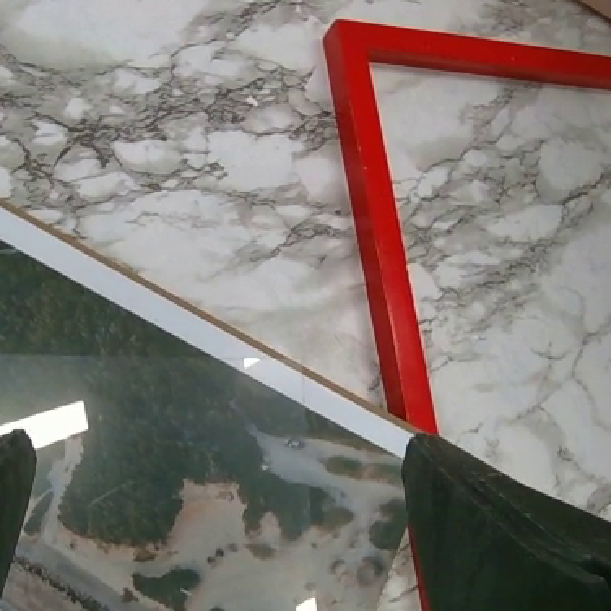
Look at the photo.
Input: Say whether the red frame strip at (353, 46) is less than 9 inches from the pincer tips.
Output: no
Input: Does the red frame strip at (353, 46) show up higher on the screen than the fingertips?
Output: yes
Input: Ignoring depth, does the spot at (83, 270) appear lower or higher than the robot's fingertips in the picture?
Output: higher
